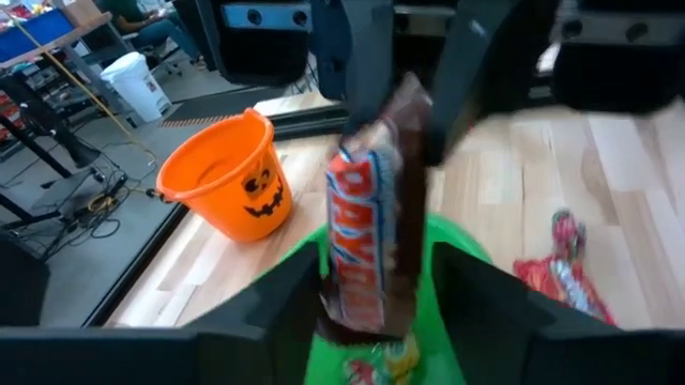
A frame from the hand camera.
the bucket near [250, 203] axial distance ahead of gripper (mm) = 314
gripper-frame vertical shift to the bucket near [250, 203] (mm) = 105 down
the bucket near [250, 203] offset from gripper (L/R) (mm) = 132 left
